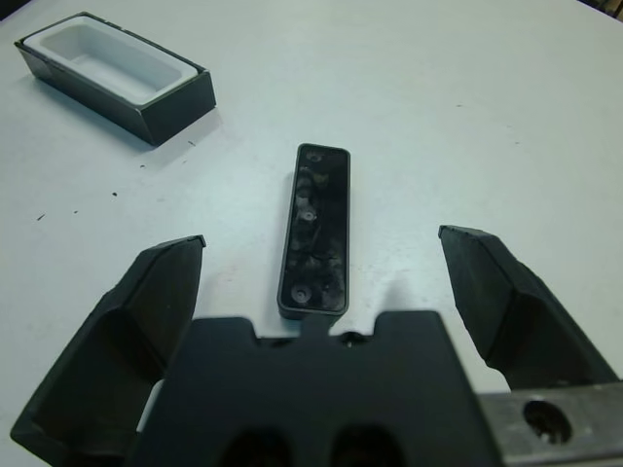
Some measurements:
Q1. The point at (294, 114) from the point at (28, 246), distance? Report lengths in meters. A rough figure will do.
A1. The real-world distance between the point at (294, 114) and the point at (28, 246) is approximately 0.15 meters.

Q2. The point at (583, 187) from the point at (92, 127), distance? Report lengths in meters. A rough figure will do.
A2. The real-world distance between the point at (583, 187) and the point at (92, 127) is approximately 0.31 meters.

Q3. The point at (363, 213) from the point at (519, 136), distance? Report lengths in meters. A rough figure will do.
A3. The real-world distance between the point at (363, 213) and the point at (519, 136) is approximately 0.15 meters.

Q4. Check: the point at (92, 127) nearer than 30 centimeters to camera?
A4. yes

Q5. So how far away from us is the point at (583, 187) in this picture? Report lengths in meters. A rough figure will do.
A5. Along the camera's viewing axis, the point at (583, 187) is 0.19 meters out.

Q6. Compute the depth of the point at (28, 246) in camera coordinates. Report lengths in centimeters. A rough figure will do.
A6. From the lens, the point at (28, 246) is about 12 centimeters away.

